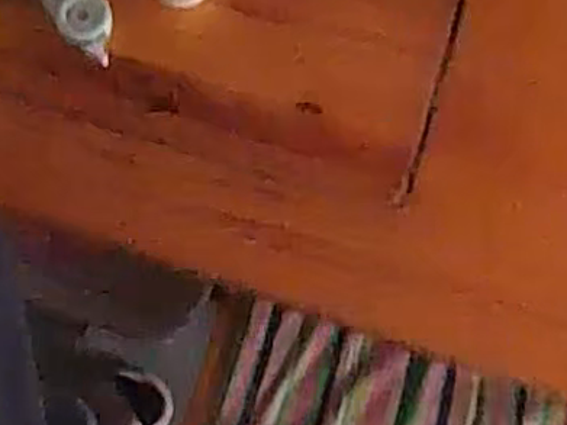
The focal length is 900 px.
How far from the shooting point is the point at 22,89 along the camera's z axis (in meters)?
0.63

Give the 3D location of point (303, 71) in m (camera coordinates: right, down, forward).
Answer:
(0.015, -0.103, 0.658)

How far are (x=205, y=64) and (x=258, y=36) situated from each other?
4.7 centimetres

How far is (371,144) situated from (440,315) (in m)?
0.13

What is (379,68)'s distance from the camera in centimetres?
65.9

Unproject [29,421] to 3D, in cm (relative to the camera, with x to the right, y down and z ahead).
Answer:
(-9.6, 7.9, 33.5)

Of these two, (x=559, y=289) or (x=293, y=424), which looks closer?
(x=559, y=289)

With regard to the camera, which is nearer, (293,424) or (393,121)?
(393,121)

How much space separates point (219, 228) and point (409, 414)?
0.32m

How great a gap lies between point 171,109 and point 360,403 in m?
0.38

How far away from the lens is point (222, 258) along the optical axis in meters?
0.63

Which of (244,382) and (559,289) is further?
(244,382)

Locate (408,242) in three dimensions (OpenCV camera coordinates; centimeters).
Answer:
(8.5, 2.0, 62.9)

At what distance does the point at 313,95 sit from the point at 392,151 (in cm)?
6.9

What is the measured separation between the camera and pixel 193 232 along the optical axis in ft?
2.06

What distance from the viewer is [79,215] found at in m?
0.62

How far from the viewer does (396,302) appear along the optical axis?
627 mm

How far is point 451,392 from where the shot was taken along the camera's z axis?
2.804ft

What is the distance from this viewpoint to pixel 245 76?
0.66 m

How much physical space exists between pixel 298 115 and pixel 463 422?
0.36 metres

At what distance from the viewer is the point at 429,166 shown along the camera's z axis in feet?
2.13
